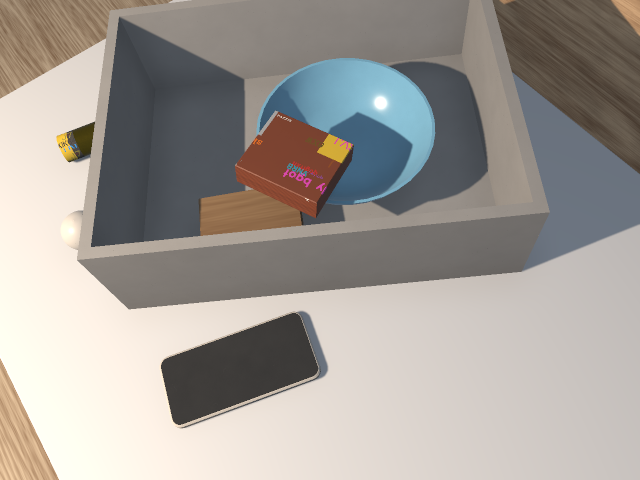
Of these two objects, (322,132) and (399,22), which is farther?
(399,22)

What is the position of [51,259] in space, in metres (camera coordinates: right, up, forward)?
(-0.293, -0.021, 0.670)

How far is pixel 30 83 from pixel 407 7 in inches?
19.18

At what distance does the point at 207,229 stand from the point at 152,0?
4.704 ft

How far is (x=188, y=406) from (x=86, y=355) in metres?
0.125

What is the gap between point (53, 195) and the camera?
2.325ft

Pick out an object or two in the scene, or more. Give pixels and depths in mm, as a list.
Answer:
- phone (238,369): 585 mm
- bowl (361,119): 681 mm

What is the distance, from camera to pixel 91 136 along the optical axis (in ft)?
2.311

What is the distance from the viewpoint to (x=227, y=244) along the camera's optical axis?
1.706ft

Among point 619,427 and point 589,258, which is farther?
point 589,258

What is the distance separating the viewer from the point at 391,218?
0.516 m

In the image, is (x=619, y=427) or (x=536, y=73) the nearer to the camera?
(x=619, y=427)

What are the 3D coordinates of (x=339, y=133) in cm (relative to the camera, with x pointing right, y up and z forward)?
(2.1, 11.7, 67.5)

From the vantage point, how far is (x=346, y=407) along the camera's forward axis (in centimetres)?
56.7

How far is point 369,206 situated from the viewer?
658 mm

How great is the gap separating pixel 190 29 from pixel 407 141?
271 millimetres

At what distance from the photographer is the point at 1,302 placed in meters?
0.652

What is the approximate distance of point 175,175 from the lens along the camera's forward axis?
70.1cm
